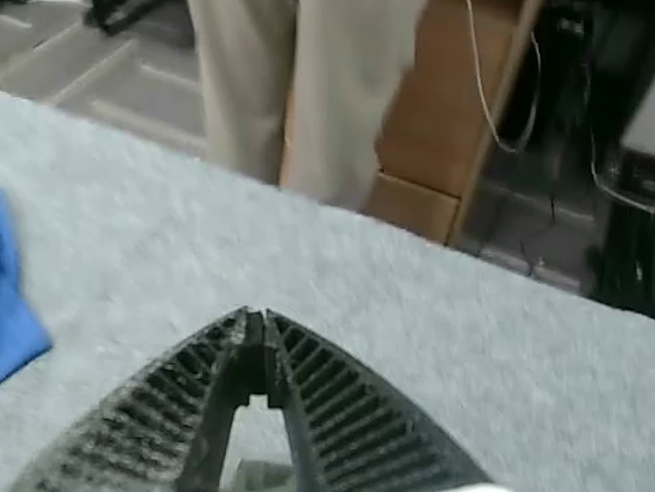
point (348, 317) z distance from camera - 48.0 cm
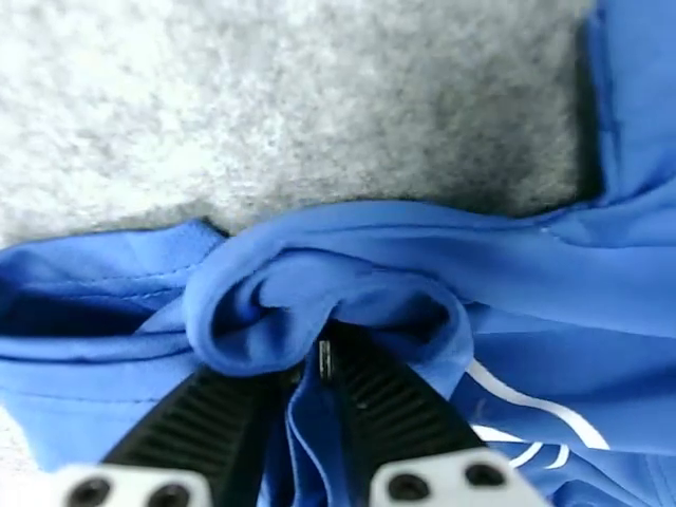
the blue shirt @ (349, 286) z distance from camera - 11.2 cm
